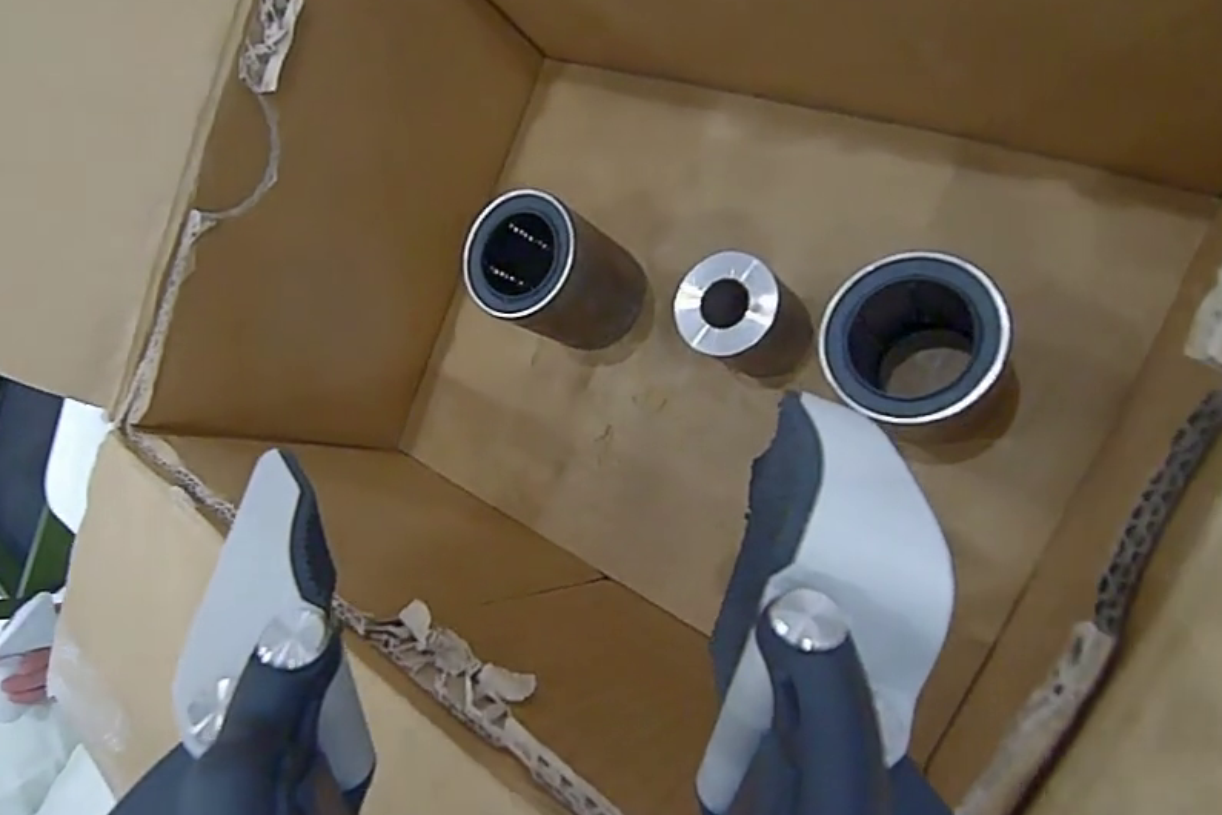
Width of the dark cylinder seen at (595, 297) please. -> 0.05 m.
